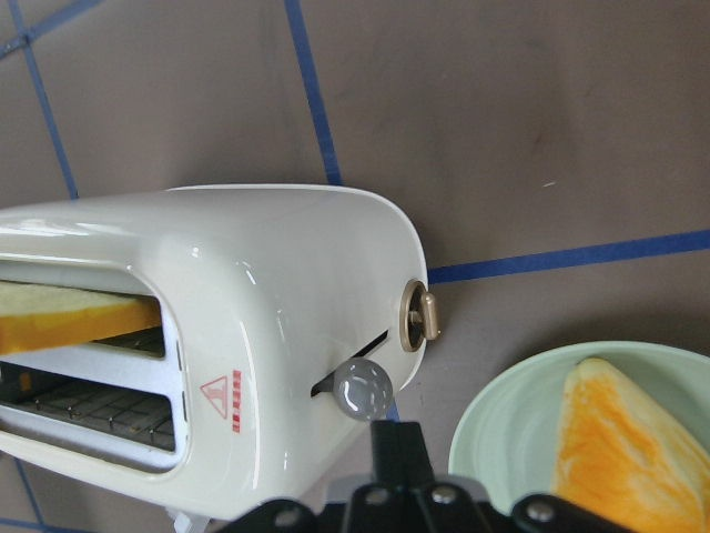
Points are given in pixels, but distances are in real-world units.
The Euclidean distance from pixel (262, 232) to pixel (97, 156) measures 288 mm.
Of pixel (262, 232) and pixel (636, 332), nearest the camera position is pixel (262, 232).
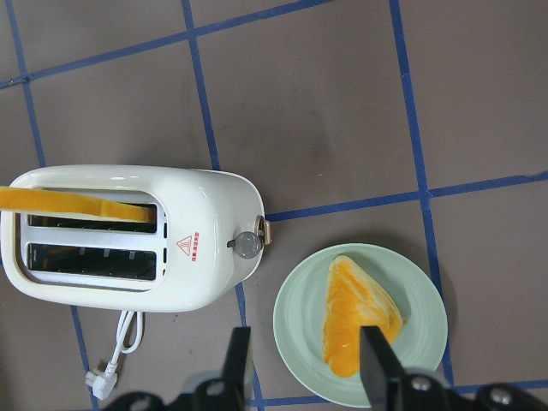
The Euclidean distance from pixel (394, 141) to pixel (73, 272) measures 363 mm.
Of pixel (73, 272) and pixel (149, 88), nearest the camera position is pixel (73, 272).
